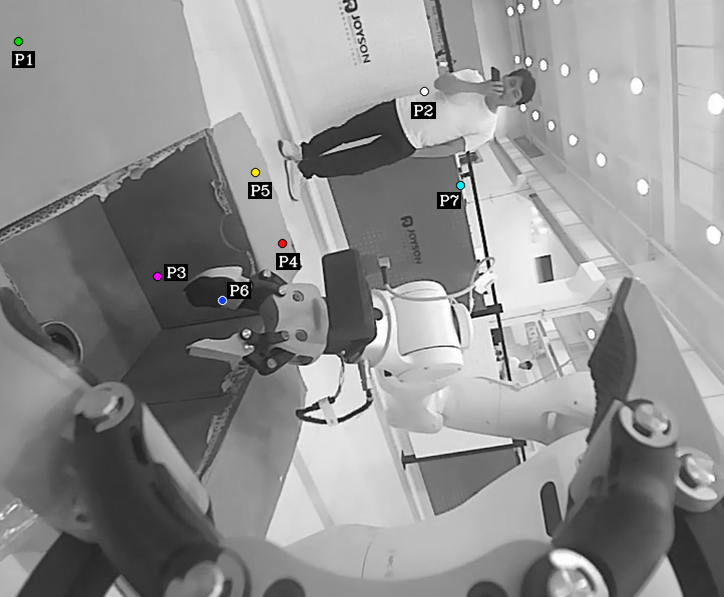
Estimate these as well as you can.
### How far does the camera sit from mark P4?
About 0.643 meters.

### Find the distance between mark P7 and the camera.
About 3.156 meters.

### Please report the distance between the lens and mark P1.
About 0.247 meters.

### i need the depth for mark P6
About 0.423 meters.

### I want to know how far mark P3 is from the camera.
About 0.581 meters.

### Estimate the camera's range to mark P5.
About 0.589 meters.

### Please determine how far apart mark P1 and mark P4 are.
About 0.408 meters.

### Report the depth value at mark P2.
About 2.886 meters.

